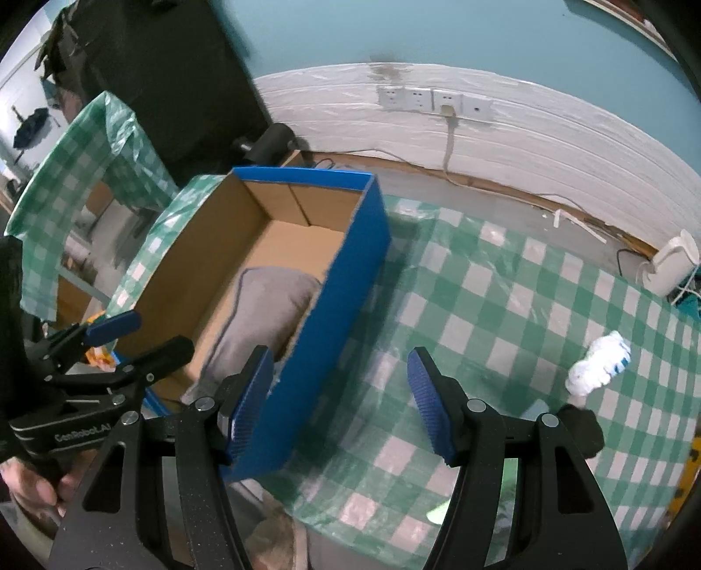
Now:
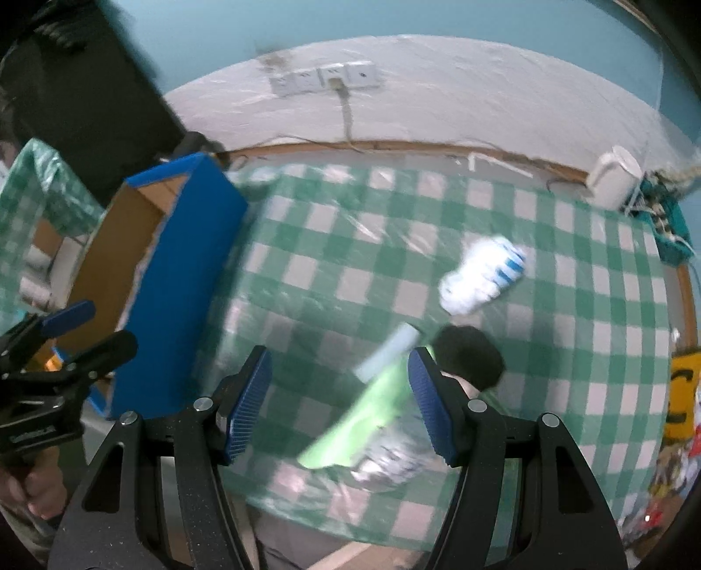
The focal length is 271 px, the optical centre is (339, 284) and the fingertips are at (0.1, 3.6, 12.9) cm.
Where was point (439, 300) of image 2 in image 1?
[565, 381]
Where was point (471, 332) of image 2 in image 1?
[583, 411]
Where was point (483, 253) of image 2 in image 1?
[607, 348]
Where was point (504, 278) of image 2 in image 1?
[616, 372]
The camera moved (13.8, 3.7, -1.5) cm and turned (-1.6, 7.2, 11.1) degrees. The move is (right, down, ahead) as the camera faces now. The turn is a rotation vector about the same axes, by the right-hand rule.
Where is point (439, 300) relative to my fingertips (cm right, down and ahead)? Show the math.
Same point in image 1: (565, 381)
Lens distortion: too large to triangulate
Depth by eye ≈ 25.9 cm
Right of the camera ≈ 10.0 cm
Down from the camera ≈ 1.6 cm
From the fingertips = (right, down, depth) - fingertips = (10.0, 1.6, 25.9) - (0.1, 3.6, 12.9) = (9.9, -2.0, 13.0) cm
Would closing now pinch that exact spot? no
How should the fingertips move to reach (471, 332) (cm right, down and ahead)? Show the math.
Same point in image 1: (583, 411)
Lens distortion: too large to triangulate
Depth by eye ≈ 20.1 cm
Right of the camera ≈ 10.9 cm
Down from the camera ≈ 3.9 cm
From the fingertips = (right, down, depth) - fingertips = (10.9, 3.9, 20.1) - (0.1, 3.6, 12.9) = (10.8, 0.3, 7.2) cm
Would closing now pinch that exact spot? no
